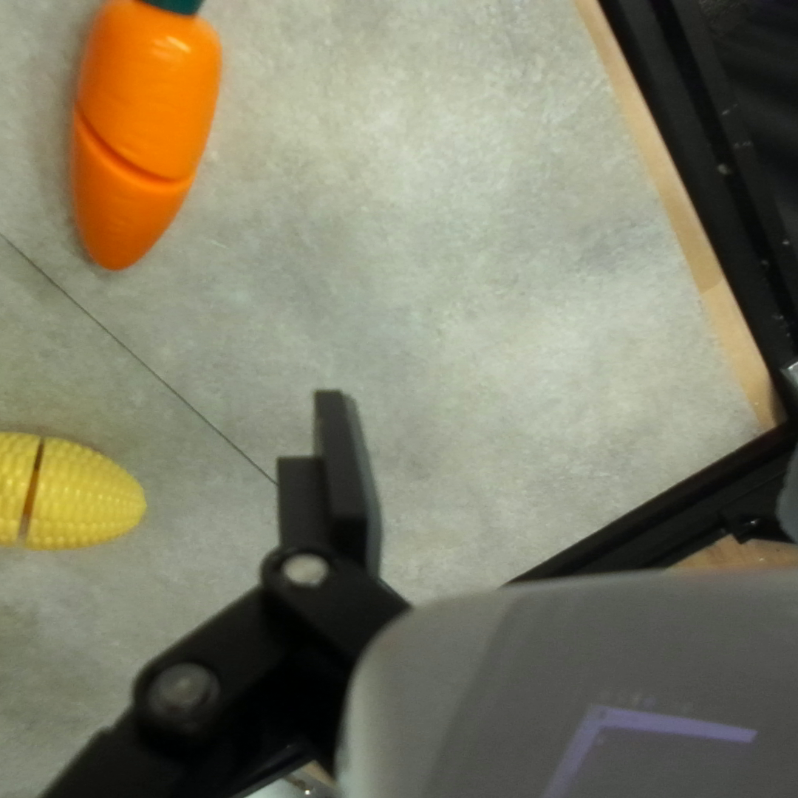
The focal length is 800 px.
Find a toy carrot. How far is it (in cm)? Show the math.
Pixel: (147, 89)
Opposite edges: (73, 123), (205, 141)
Apparent size = √((205 − 73)² + (141 − 123)²) = 133 px
Physical size ≈ 3.2 cm
Distance from the camera = focal length × physical size / apparent size = 800 × 3.2 / 133 = 19.2 cm
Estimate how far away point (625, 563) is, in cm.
33.1
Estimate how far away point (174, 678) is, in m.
0.096
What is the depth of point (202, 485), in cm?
29.8
